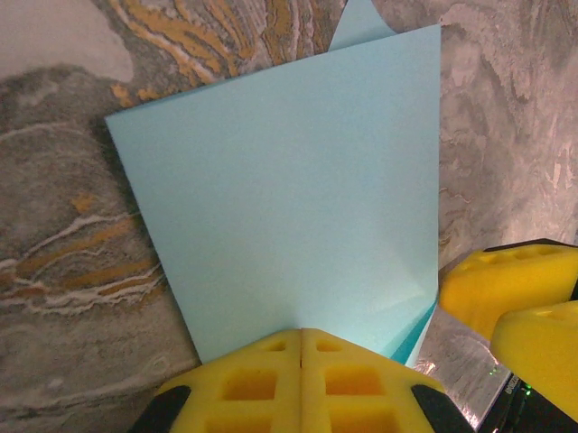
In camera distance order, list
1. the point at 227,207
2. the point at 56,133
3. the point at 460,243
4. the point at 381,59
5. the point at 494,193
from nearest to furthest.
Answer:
the point at 56,133
the point at 227,207
the point at 381,59
the point at 460,243
the point at 494,193

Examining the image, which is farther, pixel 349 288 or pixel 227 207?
pixel 349 288

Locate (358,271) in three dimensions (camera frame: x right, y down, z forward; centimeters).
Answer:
(1.9, 1.6, 10.4)

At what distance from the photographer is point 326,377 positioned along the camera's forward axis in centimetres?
7.0

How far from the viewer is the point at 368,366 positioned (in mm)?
71

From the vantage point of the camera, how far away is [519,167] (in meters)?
0.21

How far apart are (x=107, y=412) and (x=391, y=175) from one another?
0.09m

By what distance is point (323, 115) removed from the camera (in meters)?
0.08

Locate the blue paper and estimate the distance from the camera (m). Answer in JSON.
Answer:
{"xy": [289, 198], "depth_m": 0.079}

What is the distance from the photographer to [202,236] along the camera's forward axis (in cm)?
6.6

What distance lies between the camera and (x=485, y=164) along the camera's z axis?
0.555ft

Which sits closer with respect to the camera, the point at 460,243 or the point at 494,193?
the point at 460,243

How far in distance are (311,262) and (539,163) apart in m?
0.24

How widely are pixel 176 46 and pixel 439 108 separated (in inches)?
3.80

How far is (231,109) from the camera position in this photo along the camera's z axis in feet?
0.21

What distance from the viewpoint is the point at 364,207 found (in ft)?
0.33

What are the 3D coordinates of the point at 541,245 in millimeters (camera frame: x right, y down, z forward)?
(114, 13, 161)

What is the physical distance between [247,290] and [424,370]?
13.8 centimetres
